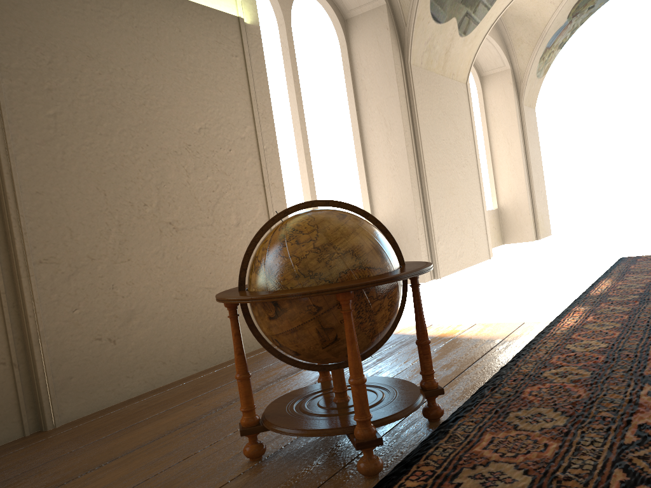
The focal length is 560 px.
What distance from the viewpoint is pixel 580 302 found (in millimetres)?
6397

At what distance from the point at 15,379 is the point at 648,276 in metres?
7.43

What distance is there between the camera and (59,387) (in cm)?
461

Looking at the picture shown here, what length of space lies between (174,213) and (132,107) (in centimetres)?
110

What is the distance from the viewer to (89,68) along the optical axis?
202 inches

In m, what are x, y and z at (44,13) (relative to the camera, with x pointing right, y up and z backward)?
(-2.40, 2.06, -4.81)

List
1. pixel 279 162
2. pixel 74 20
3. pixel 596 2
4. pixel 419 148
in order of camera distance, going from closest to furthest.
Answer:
pixel 74 20 < pixel 279 162 < pixel 419 148 < pixel 596 2

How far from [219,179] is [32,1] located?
2.41 meters

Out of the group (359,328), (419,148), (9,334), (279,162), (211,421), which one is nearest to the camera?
(359,328)

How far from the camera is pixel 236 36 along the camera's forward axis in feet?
22.3

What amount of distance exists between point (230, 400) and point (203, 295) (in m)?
1.67

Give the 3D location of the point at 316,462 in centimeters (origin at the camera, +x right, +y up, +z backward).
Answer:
(-5, -114, -310)

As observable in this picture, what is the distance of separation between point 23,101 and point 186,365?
9.24 feet

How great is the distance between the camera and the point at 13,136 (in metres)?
4.50

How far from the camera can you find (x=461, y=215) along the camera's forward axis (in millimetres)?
12257

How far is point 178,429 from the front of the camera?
13.3ft

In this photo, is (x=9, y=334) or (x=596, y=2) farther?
(x=596, y=2)

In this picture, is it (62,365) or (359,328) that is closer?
(359,328)

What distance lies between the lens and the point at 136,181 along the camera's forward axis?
213 inches

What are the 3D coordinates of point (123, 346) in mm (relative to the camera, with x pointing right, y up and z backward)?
(-1838, -832, -5134)

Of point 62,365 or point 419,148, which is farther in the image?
point 419,148

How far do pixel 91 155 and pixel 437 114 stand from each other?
8201 millimetres

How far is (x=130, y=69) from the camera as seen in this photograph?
5.48m
